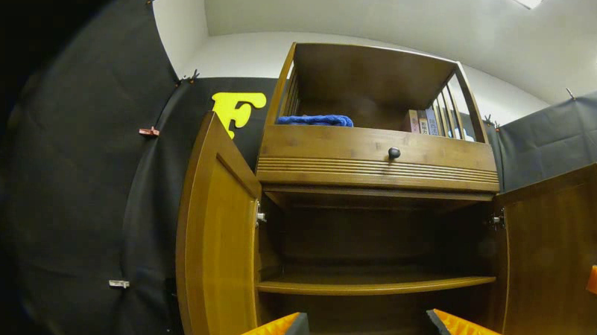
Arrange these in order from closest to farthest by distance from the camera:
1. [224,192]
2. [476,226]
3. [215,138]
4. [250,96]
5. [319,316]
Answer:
[215,138], [224,192], [476,226], [319,316], [250,96]

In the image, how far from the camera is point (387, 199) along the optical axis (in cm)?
52.2

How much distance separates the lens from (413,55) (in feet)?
2.256

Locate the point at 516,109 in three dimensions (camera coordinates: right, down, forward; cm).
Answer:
(194.6, -75.3, 150.0)

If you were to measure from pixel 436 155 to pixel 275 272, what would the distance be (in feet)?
1.810

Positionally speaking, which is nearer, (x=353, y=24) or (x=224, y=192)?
(x=224, y=192)

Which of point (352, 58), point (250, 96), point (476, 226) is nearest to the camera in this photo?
point (476, 226)

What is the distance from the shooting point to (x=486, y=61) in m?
1.641

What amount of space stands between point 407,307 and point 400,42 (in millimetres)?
2409

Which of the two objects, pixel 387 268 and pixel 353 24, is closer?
pixel 387 268

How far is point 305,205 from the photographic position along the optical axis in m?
0.723

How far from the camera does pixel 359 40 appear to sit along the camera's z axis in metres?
1.966

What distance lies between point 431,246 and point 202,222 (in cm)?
75.1

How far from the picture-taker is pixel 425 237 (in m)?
0.693

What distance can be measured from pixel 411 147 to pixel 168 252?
37.65 inches

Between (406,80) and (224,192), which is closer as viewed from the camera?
(224,192)

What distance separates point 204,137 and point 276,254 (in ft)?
1.696

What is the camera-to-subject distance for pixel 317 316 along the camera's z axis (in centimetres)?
66.7

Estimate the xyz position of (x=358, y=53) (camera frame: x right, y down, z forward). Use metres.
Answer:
(0.177, -0.464, 0.743)

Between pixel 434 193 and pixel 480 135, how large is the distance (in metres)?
0.277

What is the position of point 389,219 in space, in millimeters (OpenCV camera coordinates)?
(305, 197, 745)

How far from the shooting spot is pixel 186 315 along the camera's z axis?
0.155 meters

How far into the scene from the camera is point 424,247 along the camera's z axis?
26.78 inches
